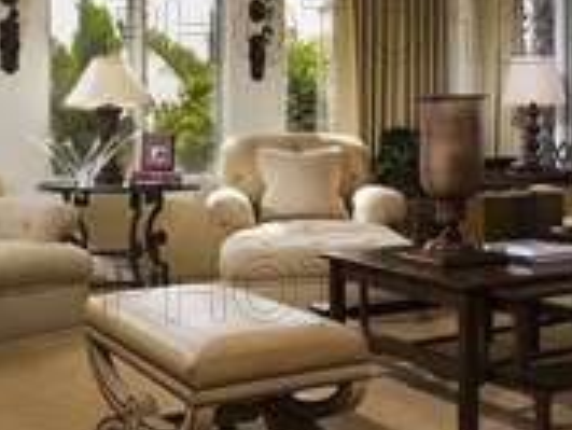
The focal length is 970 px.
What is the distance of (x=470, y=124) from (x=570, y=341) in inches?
50.5

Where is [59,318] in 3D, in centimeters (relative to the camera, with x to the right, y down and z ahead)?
(-94, 43, 432)

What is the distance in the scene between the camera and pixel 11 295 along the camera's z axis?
4125 millimetres

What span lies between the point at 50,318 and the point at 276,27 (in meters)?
2.75

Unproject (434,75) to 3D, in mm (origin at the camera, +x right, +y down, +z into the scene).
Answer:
(1053, -980, 6721)

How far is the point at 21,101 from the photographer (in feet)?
18.3

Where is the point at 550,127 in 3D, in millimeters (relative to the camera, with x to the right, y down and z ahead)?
(1747, -573, 6201)

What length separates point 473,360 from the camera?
8.91 feet

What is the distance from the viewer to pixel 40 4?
561cm

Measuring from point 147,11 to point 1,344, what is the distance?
252 cm

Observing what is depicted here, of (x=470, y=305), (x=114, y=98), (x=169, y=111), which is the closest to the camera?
(x=470, y=305)

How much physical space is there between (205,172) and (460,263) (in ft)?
11.1

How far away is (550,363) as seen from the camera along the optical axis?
2.90 m

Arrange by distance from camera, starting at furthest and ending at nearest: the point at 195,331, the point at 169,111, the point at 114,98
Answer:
the point at 169,111 → the point at 114,98 → the point at 195,331

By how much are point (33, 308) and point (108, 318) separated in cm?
177

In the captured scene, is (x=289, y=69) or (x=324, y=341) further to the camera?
(x=289, y=69)

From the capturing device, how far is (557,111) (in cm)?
621

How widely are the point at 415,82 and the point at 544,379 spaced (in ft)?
14.2

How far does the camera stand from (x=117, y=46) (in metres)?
5.87

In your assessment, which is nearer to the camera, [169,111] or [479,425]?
[479,425]

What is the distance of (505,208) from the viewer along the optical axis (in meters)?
3.51

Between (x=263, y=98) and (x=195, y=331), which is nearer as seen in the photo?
(x=195, y=331)

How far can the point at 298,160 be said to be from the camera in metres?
5.17
